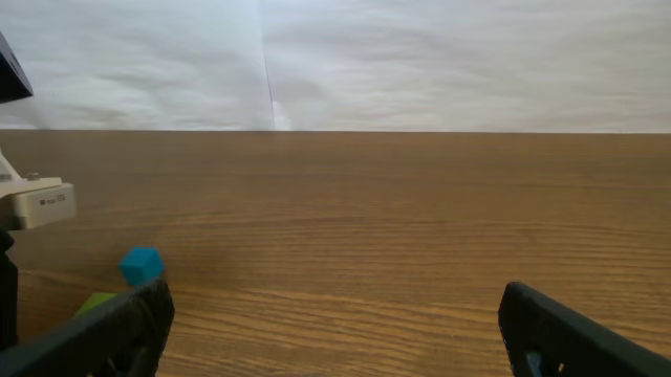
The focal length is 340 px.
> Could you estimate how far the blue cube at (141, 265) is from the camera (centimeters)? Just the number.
32.9
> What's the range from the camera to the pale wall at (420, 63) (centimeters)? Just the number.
55.2
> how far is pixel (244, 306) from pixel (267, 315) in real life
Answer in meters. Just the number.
0.026
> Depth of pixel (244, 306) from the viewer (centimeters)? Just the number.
31.3
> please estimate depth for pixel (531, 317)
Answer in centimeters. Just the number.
8.3
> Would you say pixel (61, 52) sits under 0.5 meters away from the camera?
No
